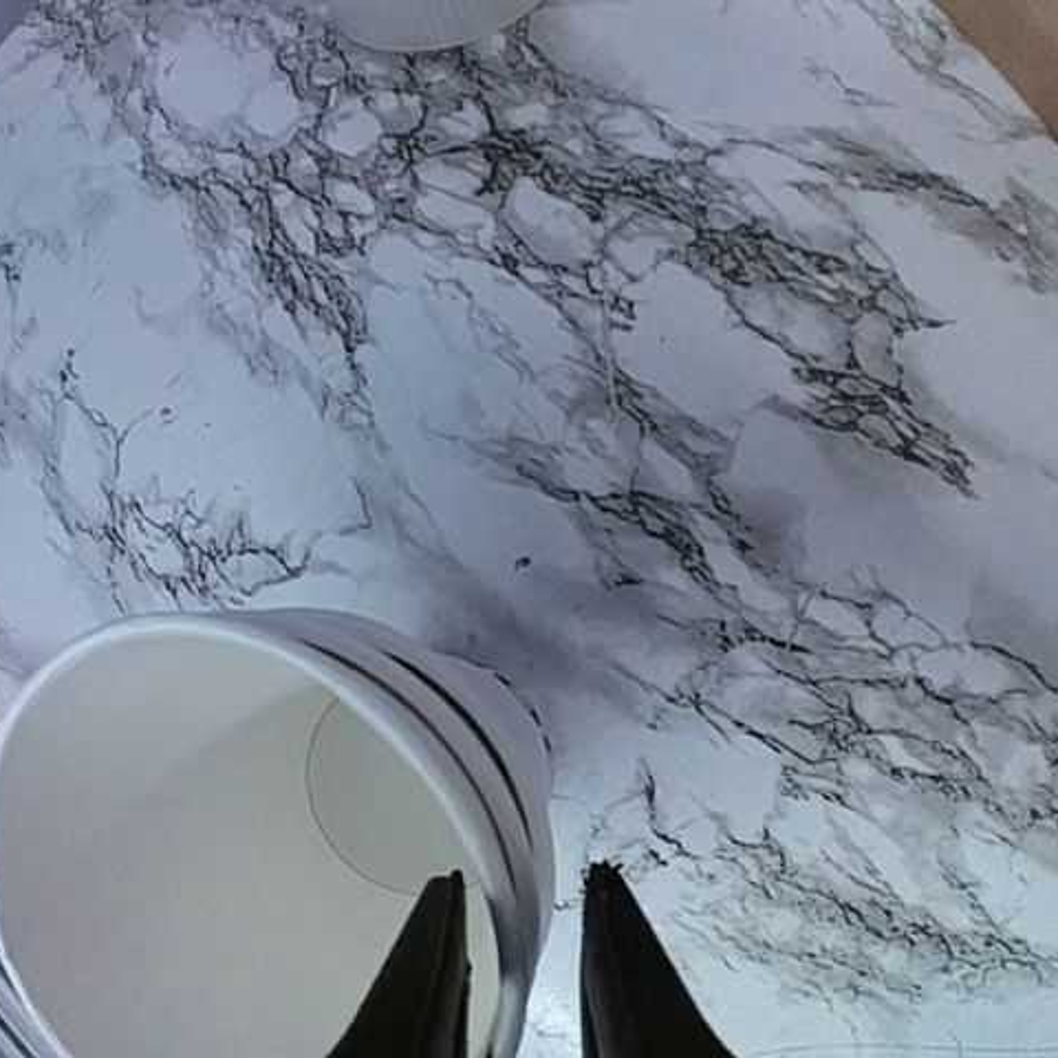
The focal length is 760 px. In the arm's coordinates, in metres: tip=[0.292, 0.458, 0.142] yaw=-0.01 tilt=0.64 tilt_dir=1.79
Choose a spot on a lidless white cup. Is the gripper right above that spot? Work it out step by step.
Lidless white cup: at (228, 799)
Spot straight below the gripper: (524, 907)
Error right in the image ~ -0.069 m
Error up in the image ~ 0.002 m
Image right, in the arm's axes = (cos(yaw), sin(yaw)) = (cos(-0.01), sin(-0.01)) = (1.000, -0.010)
Image up, in the arm's axes = (-sin(yaw), cos(yaw)) = (0.010, 1.000)
Move = error right * image right + error up * image up = -0.069 * (1.000, -0.010) + 0.002 * (0.010, 1.000) = (-0.069, 0.003) m
Target = tip + move = (0.292, 0.458) + (-0.069, 0.003) = (0.223, 0.461) m
Length of the move = sqrt((-0.069)**2 + 0.003**2) = 0.069 m
Lined up (within 0.02 m)? 0.069 >= 0.02, so no
